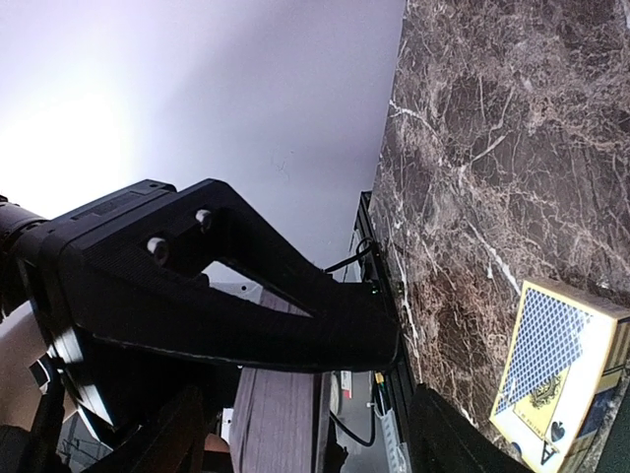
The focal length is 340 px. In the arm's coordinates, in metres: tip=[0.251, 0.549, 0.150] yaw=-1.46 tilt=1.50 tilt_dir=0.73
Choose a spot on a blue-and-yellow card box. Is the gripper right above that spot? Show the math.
Blue-and-yellow card box: at (567, 355)
Going straight down, the gripper lands at: (307, 408)
Error right in the picture ≈ -0.005 m, after correcting for the viewing angle (in raw pixels, the point is right of the landing spot)
Error up in the picture ≈ 0.009 m
Picture right, in the arm's axes = (cos(yaw), sin(yaw)) = (cos(-1.46), sin(-1.46)) = (0.111, -0.994)
Picture up, in the arm's axes = (-sin(yaw), cos(yaw)) = (0.994, 0.111)
Move = error right × picture right + error up × picture up = -0.005 × (0.111, -0.994) + 0.009 × (0.994, 0.111) = (0.008, 0.006) m
New position = tip + move = (0.251, 0.549) + (0.008, 0.006) = (0.259, 0.555) m
Length of the move = √(0.008² + 0.006²) = 0.010 m
Lined up (within 0.02 m)? 0.010 < 0.02, so yes
